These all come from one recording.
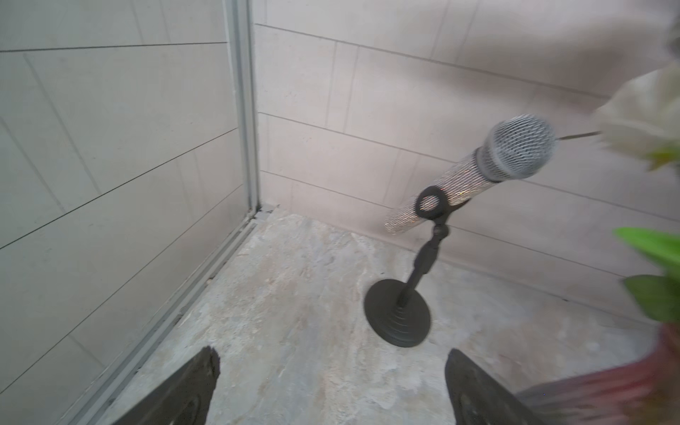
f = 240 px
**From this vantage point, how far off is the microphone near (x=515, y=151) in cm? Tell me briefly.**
Around 19.9 cm.

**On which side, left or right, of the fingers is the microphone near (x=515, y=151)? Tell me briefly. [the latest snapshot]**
Right, I think.

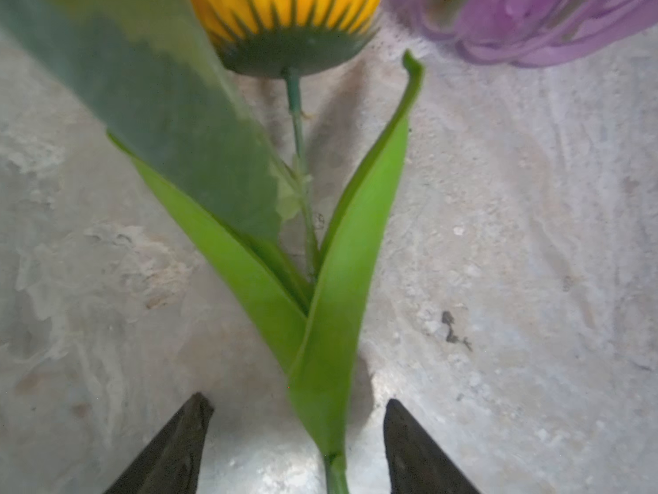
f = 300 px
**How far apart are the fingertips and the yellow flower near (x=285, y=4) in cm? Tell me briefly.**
Looks like 10.0 cm.

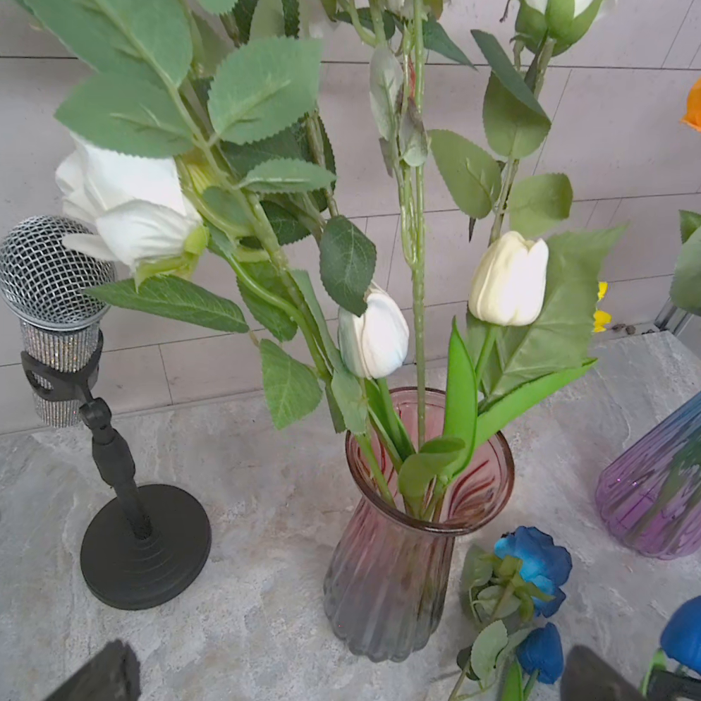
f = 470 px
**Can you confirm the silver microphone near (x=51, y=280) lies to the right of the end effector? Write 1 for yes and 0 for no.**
0

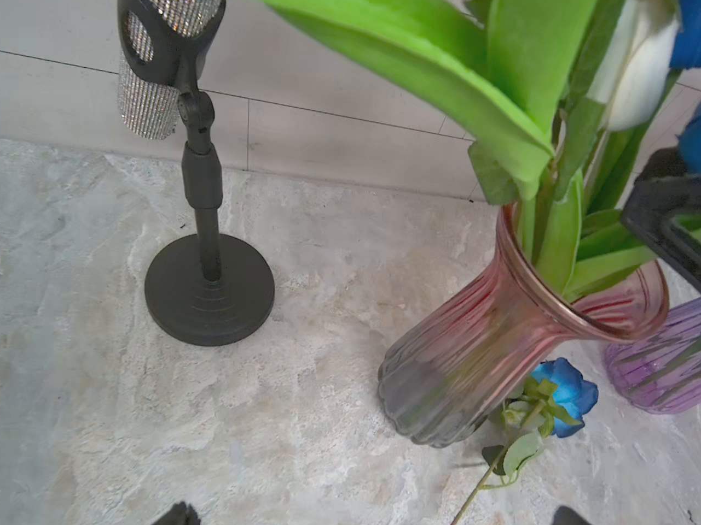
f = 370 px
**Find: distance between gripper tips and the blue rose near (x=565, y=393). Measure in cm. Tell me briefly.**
Around 31.7 cm, I'd say.

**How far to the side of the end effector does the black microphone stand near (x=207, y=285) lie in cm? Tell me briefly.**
15.2 cm left to line up with the black microphone stand near (x=207, y=285).

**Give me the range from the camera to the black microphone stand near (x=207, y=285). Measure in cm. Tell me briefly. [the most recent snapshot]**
Maybe 33.6 cm.

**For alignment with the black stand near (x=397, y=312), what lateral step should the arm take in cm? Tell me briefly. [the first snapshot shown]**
Close to 10.7 cm right.

